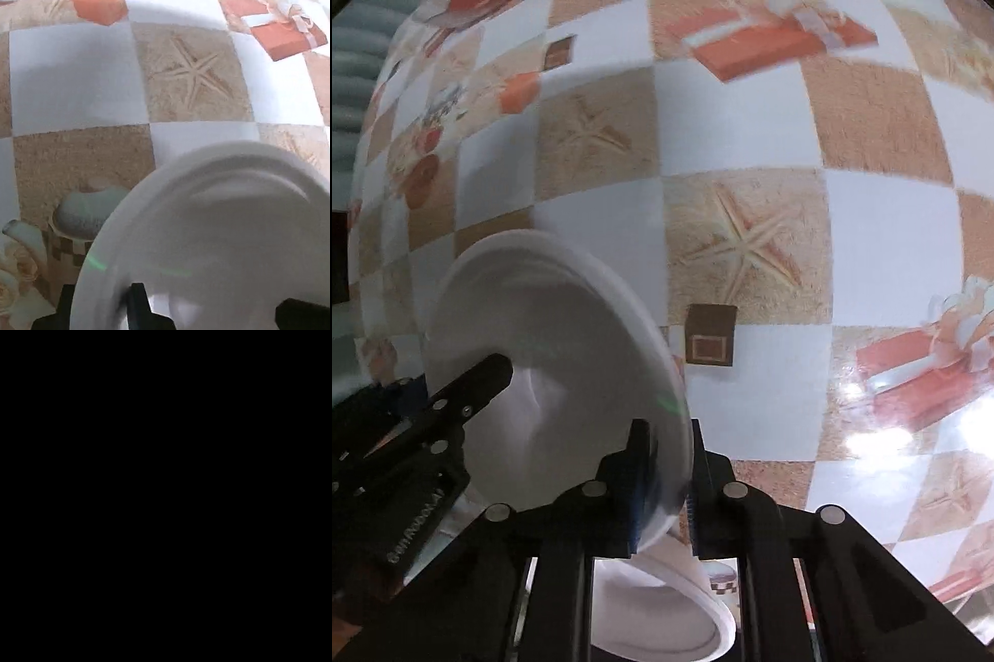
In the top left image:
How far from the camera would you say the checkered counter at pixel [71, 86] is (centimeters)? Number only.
14.1

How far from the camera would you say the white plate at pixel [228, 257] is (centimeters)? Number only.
14.5

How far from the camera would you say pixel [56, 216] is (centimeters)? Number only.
12.8

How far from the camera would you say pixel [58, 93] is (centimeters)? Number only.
13.8

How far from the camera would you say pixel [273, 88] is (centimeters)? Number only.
18.2

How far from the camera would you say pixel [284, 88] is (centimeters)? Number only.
18.6

